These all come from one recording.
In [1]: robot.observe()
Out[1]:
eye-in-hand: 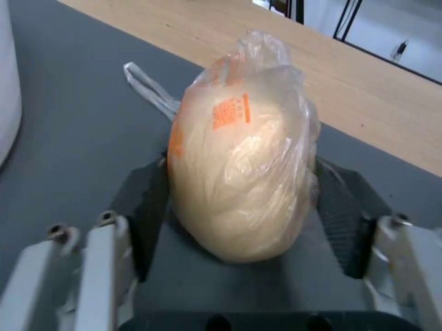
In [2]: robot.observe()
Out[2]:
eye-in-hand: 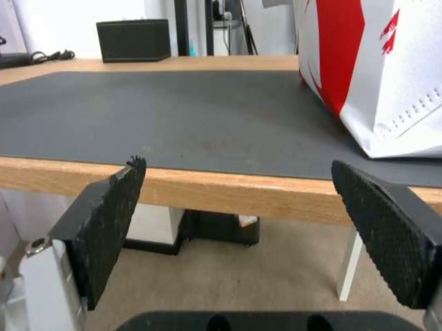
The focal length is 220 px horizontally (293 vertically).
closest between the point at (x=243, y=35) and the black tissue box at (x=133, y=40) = The black tissue box at (x=133, y=40).
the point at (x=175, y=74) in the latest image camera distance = 0.548 metres.
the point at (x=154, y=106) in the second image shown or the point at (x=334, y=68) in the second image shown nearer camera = The point at (x=334, y=68) in the second image shown.
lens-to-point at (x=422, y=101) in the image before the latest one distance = 0.308 metres.
